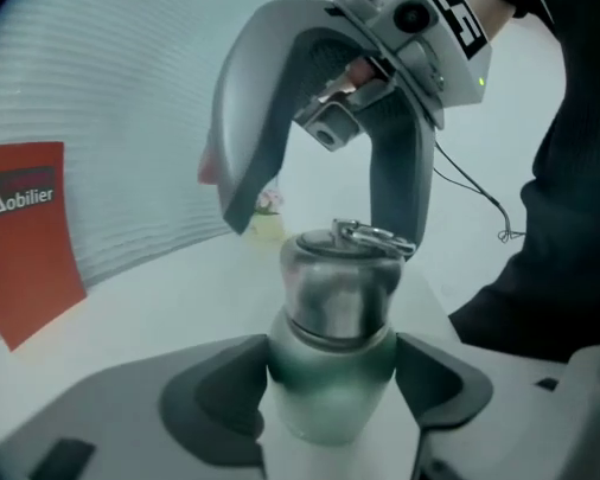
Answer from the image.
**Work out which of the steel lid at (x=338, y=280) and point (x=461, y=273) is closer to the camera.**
the steel lid at (x=338, y=280)

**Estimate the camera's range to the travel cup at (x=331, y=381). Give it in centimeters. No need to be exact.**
6 cm

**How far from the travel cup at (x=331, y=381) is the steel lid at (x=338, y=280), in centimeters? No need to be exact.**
4 cm

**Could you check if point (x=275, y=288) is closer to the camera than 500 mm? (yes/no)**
yes

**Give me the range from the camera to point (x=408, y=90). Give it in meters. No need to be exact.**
0.07 m

